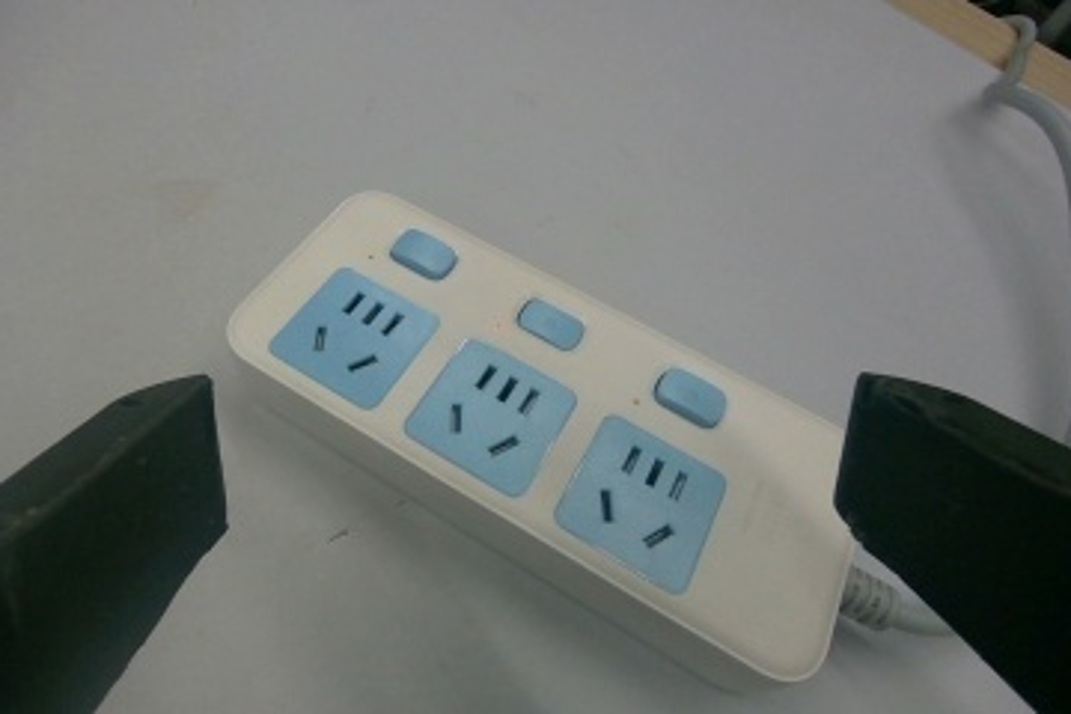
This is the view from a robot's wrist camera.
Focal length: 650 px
What width must the gripper clear to close on the power strip in m? Roughly is fine.
Looks like 0.07 metres.

